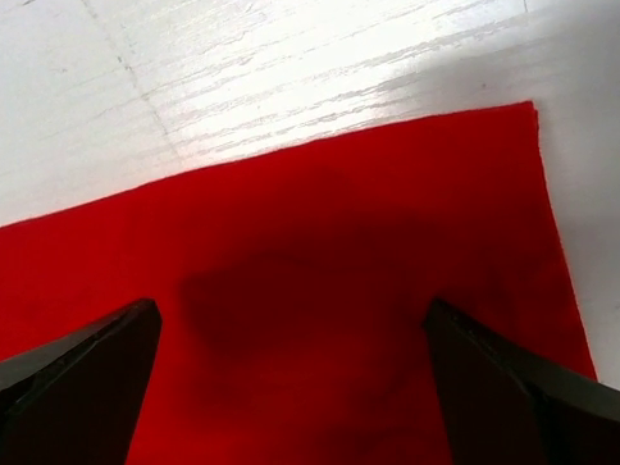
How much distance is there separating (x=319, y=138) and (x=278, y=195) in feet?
0.065

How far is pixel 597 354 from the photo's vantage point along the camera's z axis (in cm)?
13.8

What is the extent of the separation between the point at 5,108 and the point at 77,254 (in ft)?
0.166

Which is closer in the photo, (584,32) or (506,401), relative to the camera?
(506,401)

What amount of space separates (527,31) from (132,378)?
0.432ft

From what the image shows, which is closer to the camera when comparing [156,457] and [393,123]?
[393,123]

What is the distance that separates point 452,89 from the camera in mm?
130

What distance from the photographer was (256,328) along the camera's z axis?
0.154m

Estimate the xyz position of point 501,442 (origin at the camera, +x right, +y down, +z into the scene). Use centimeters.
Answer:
(3.6, 4.0, 9.2)

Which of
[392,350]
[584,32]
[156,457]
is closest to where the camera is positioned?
[584,32]

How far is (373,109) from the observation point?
0.446 feet

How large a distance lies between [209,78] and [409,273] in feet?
0.258

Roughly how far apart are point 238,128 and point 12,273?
0.098m

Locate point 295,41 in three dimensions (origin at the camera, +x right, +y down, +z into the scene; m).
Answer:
(-0.004, -0.051, 0.136)

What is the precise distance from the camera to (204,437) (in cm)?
16.4

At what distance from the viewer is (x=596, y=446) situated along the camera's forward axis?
62 mm

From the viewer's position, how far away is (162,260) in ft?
0.521

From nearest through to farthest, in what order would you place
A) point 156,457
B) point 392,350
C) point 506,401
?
point 506,401
point 392,350
point 156,457

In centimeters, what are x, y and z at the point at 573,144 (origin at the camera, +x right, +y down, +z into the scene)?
(6.7, -2.2, 12.7)

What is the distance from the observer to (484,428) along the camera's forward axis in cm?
10.1

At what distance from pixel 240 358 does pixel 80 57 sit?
0.337 ft

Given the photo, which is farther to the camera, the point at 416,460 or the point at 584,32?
the point at 416,460

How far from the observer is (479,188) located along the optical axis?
0.133m
